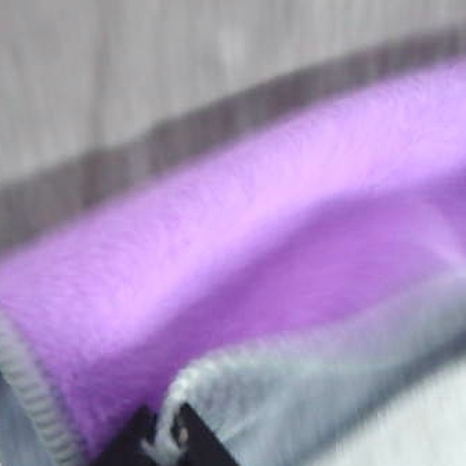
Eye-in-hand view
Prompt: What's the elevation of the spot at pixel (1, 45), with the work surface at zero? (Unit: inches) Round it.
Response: 0 inches

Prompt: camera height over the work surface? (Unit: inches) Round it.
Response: 5 inches

